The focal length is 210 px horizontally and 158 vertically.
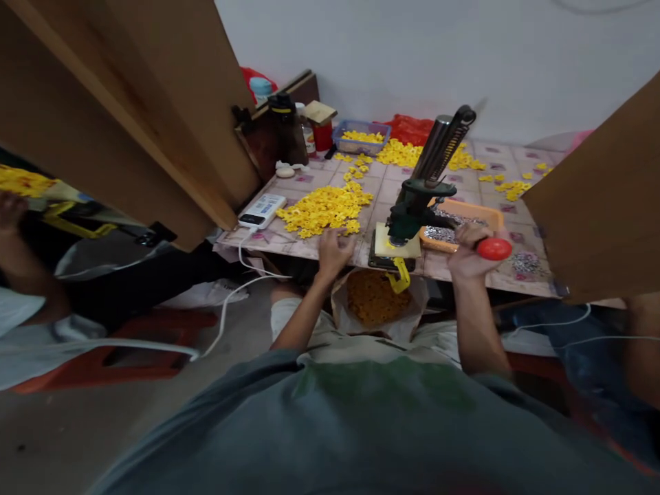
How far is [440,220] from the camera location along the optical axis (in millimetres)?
377

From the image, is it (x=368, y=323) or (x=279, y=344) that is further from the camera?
(x=368, y=323)

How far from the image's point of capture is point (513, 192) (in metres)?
0.652

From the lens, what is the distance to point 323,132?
0.774 m

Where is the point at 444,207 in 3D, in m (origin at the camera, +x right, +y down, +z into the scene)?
(0.342, -0.158, 0.591)

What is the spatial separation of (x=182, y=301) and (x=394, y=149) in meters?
1.270

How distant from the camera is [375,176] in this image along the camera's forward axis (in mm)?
732

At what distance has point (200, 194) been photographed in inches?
20.00

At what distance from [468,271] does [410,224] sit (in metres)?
0.155

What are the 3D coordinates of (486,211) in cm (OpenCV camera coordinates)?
(45.1, -13.8, 55.4)

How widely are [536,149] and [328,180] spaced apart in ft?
3.168

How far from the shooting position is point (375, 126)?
870 mm

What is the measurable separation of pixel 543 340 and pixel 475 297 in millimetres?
798

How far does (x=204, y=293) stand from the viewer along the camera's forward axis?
1.132 m

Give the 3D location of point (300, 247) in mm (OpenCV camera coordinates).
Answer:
(-72, 1, 572)

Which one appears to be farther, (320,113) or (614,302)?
(320,113)

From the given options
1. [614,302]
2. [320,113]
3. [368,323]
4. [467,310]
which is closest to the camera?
[467,310]

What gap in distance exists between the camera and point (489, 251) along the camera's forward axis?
0.213m

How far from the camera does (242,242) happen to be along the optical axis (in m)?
0.578

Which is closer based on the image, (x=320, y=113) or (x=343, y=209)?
(x=343, y=209)

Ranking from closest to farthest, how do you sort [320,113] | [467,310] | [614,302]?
[467,310], [614,302], [320,113]

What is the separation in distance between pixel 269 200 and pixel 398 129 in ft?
2.266

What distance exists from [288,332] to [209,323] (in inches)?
38.44
